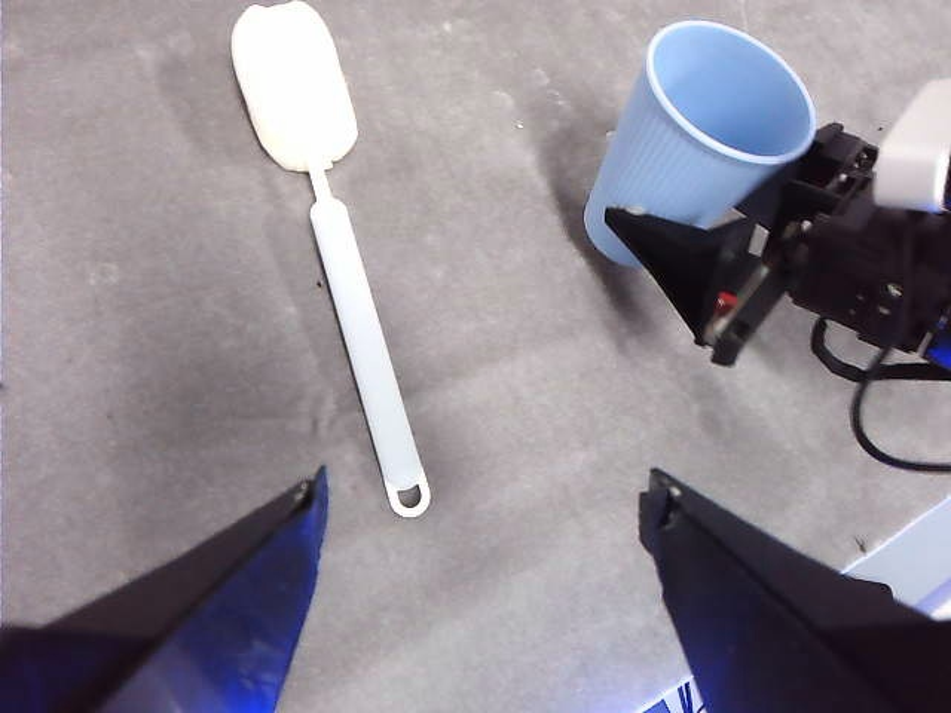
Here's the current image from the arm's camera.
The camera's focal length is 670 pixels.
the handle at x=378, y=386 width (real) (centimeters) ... 1.9
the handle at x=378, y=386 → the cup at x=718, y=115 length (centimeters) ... 22.6
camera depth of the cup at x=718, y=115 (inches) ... 14.0
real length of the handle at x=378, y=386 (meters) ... 0.174
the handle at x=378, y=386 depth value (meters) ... 0.321
